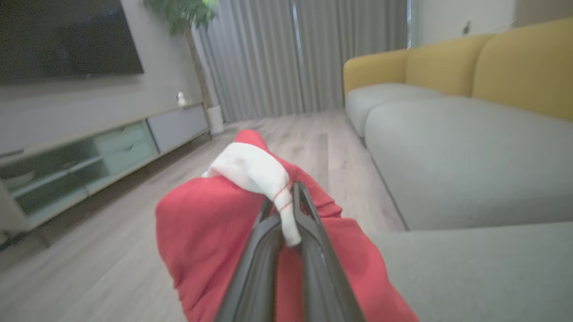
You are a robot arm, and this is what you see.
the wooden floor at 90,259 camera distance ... 981 millimetres
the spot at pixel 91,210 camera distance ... 1466 millimetres
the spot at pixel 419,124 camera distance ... 839 millimetres
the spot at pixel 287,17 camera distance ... 3072 millimetres
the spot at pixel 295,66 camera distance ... 3319 millimetres
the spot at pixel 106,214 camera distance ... 1376 millimetres
